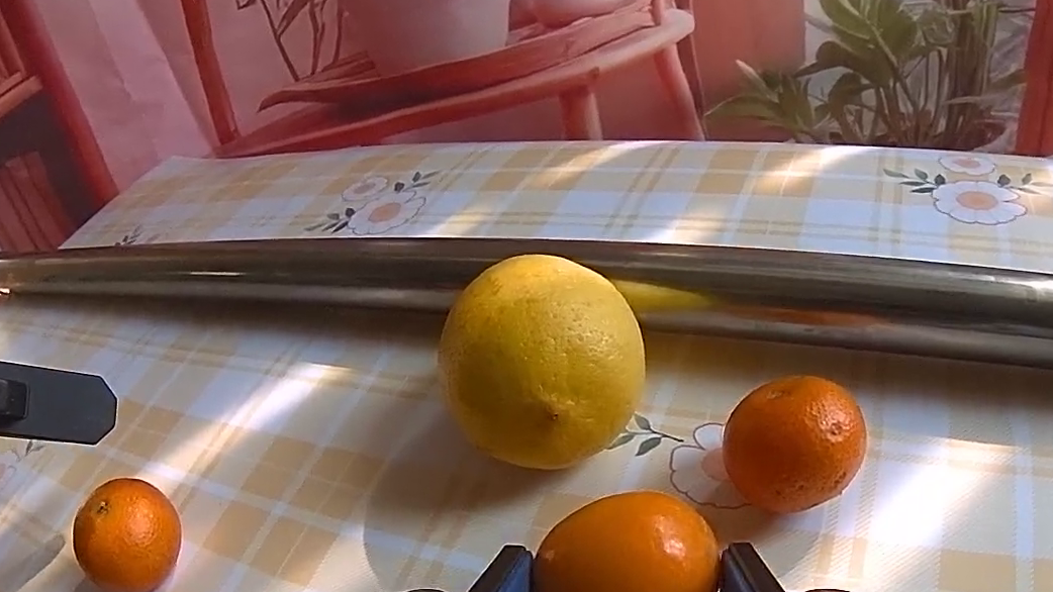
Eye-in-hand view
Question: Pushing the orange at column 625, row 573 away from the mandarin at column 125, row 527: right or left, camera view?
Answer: Right.

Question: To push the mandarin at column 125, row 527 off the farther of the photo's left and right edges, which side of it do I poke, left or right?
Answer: Left.

